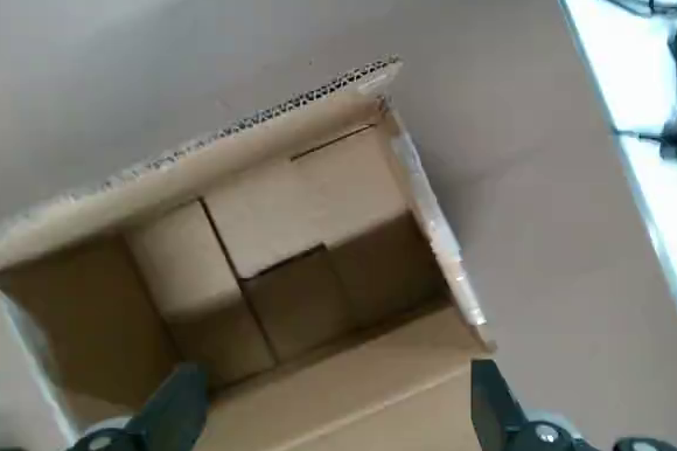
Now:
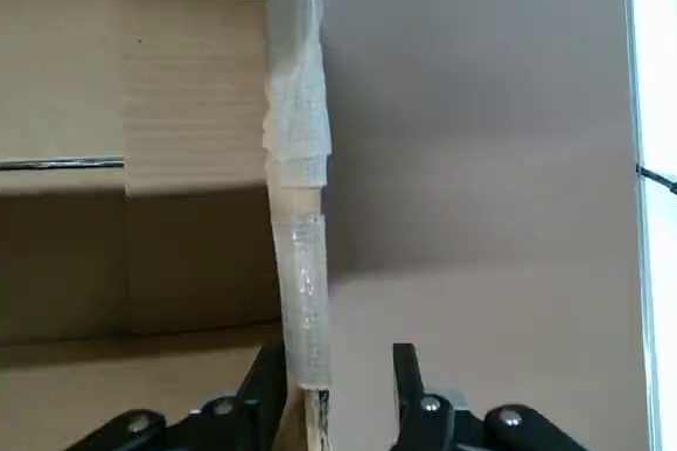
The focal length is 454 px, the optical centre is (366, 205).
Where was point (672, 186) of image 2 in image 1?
[639, 135]
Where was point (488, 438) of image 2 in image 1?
on the gripper
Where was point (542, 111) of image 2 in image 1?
[540, 122]
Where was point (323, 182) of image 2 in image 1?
[460, 258]
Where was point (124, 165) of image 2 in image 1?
[326, 245]
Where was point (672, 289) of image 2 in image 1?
[660, 196]
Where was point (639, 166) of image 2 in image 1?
[614, 129]
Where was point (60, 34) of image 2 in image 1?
[271, 193]
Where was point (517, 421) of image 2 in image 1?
on the gripper
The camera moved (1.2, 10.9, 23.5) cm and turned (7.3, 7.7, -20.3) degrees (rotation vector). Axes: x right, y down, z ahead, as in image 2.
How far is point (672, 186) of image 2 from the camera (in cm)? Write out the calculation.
Match in image 1: (639, 135)
Lens distortion: small
Without the rotation = (639, 135) rotated by (-7.3, -7.7, 20.3) degrees = (560, 277)
Shift in x = 560 − 672 = -112 px
Pixels from centre = 560 − 366 = 194 px
Depth = (focal length × move right − pixels from centre × move ahead) ÷ shift = (454 × 1.2 − 194 × 23.5) ÷ (-112) = (544.8 − 4559) ÷ (-112) = -4014.2 ÷ (-112) = 35.8 cm
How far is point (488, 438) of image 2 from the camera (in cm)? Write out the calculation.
Match in image 1: it moves with the camera, so can't triangulate
Depth by eye ≈ 10.2 cm
